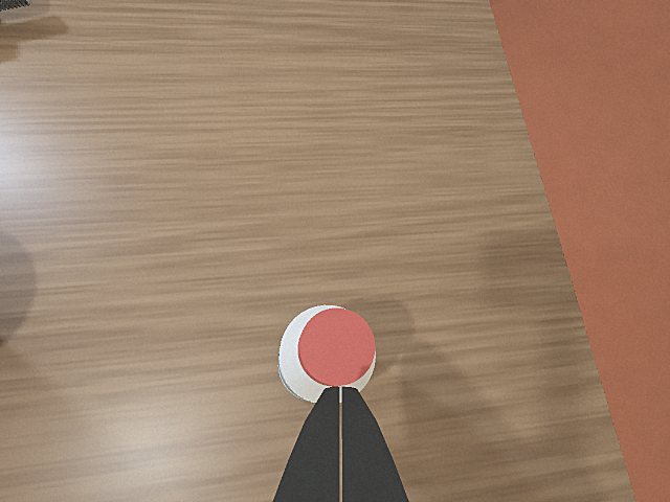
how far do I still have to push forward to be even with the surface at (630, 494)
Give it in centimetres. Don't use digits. eight centimetres
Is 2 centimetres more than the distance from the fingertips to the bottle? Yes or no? no
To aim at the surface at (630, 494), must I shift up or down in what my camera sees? down
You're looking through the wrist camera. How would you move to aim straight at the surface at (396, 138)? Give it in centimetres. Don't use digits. right four centimetres, then up three centimetres
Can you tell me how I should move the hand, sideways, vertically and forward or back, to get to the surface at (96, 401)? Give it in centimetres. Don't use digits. left fourteen centimetres, then down nine centimetres, then forward eight centimetres
